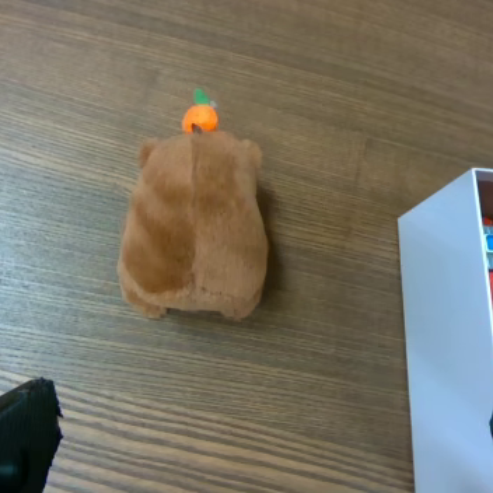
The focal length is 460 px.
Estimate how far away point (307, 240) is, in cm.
31.9
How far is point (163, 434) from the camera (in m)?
0.265
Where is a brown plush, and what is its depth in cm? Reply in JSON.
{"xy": [195, 241], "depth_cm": 21.6}
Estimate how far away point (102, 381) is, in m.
0.266
